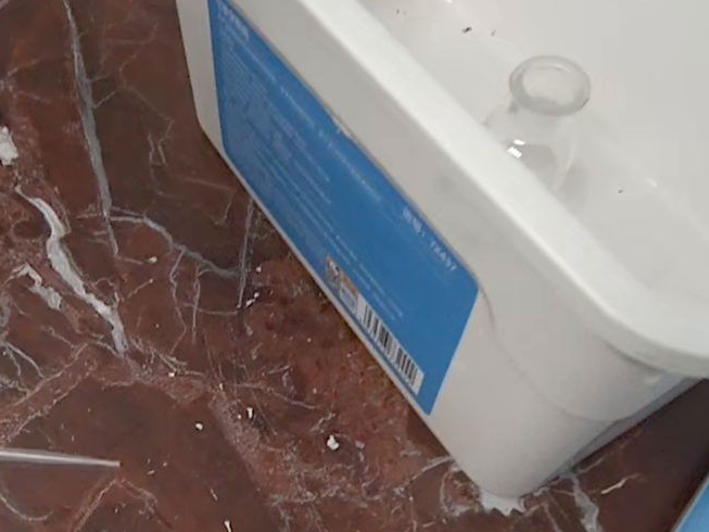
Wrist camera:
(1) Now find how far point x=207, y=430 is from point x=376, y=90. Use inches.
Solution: approx 7.1 in
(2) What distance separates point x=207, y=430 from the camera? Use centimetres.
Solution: The camera is 34.3 cm from point x=207, y=430.
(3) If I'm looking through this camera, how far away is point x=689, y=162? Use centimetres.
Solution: I'd estimate 43.5 cm.
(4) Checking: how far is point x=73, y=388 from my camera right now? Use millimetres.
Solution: Roughly 346 mm from the viewpoint.
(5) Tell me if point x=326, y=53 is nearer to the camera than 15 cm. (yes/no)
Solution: No
